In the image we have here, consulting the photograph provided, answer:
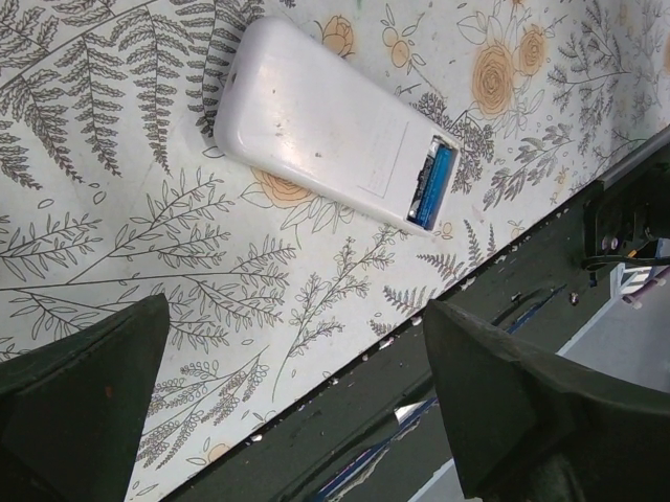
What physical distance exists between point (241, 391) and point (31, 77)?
147 millimetres

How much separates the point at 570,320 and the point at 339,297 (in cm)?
25.0

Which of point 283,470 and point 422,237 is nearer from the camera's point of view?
point 283,470

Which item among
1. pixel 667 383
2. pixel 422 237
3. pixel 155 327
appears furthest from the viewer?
pixel 667 383

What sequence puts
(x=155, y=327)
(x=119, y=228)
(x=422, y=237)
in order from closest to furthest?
(x=155, y=327) < (x=119, y=228) < (x=422, y=237)

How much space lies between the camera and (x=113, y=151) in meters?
0.152

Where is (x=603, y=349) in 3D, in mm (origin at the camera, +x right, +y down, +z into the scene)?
(258, 96, 449)

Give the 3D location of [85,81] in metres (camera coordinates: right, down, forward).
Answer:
(-0.082, -0.056, 0.142)

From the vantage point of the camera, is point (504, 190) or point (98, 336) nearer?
point (98, 336)

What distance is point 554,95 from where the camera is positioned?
1.032 feet

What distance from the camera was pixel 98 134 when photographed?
0.485 ft

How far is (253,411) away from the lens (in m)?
0.210

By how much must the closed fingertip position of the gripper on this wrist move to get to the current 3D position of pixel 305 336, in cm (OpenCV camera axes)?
(-0.2, 2.2, 7.2)

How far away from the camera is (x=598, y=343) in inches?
17.16

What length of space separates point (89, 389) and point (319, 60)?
14.1cm

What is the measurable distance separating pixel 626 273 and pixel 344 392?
331mm

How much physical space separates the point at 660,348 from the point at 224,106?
603mm

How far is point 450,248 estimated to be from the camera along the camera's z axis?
277 mm

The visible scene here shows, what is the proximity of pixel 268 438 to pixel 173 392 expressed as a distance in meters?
0.060

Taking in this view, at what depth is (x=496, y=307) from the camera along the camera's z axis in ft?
1.054

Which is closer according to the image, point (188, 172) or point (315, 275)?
point (188, 172)

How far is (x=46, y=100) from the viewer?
0.448 ft

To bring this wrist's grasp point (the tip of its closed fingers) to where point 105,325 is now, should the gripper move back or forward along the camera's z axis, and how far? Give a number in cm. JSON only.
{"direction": "back", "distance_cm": 4.0}

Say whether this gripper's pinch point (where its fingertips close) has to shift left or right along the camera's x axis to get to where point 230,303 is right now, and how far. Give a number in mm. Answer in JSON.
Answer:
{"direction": "left", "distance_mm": 32}

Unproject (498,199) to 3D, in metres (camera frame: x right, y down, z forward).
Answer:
(0.105, -0.033, 0.298)

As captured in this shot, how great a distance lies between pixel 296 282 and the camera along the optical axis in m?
0.211

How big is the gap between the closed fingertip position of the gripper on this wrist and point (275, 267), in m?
0.057
